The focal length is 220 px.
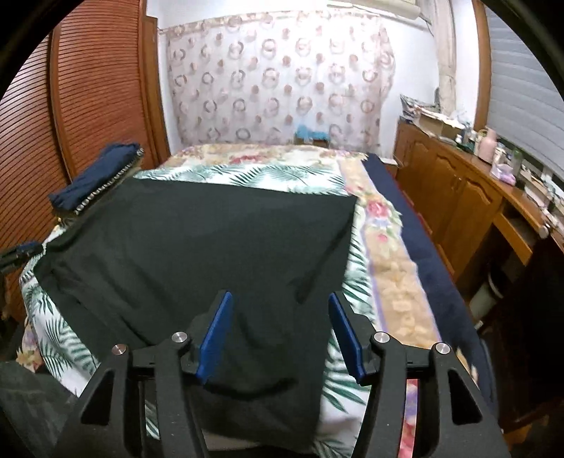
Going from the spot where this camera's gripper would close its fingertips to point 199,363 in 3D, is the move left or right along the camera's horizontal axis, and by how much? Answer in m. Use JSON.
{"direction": "left", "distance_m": 0.030}

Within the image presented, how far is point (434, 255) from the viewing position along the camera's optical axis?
63.3cm

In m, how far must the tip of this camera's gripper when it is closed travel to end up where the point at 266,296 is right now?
0.090

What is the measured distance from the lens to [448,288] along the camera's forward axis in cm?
52.1

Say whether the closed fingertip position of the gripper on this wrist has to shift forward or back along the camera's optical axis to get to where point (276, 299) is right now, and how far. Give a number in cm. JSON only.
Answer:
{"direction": "forward", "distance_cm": 8.3}

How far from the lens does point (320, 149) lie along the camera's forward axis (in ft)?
4.644

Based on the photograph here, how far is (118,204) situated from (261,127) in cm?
187.7

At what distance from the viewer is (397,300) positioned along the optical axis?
0.507m

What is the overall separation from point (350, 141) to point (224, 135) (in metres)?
1.267

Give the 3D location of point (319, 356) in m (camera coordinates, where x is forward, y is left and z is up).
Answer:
(0.168, -0.034, -0.099)

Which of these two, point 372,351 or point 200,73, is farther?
point 200,73

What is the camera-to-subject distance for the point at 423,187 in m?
1.396

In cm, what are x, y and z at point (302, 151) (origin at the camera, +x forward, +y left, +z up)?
(137.1, -14.3, 58.5)

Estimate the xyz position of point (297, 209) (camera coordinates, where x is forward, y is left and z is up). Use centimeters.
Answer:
(34.7, -2.6, 4.9)

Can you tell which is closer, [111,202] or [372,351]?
[372,351]

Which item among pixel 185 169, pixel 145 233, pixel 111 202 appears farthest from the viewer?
pixel 185 169

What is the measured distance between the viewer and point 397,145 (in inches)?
71.91

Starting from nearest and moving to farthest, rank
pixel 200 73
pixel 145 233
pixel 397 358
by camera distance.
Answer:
pixel 397 358, pixel 145 233, pixel 200 73

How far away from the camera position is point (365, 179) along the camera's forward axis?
1.076 m

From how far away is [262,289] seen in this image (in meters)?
0.223

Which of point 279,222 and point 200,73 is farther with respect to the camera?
point 200,73

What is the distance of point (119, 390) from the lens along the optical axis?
0.145 feet

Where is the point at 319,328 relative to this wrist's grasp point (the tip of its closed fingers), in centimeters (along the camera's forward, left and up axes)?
(5.9, -3.4, -4.3)

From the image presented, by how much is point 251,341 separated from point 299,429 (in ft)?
0.292

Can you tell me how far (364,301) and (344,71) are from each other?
2092mm

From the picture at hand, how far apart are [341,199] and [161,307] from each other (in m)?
0.309

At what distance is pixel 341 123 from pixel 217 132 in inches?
48.96
